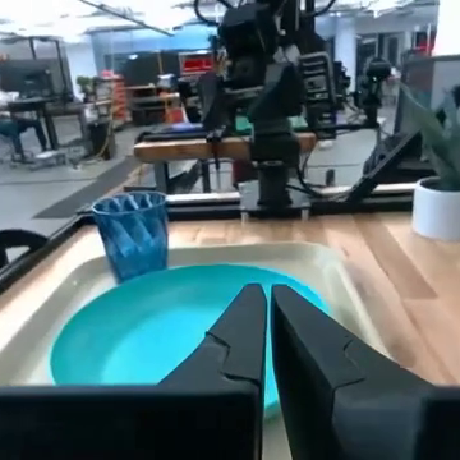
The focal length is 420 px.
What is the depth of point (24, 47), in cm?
487.1
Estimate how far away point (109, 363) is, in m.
0.379
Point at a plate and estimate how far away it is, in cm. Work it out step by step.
Pixel: (132, 334)
Endpoints: (50, 369), (284, 275)
Size in pixels = sqrt((284 - 50)^2 + (369 - 275)^2) = 252 px
True size: about 24.2 cm
Distance from the camera = focal length * true size / size in pixels = 420 * 24.2 / 252 = 40.3 cm
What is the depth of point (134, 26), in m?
4.779
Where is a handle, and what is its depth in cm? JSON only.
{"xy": [4, 240], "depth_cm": 63.3}
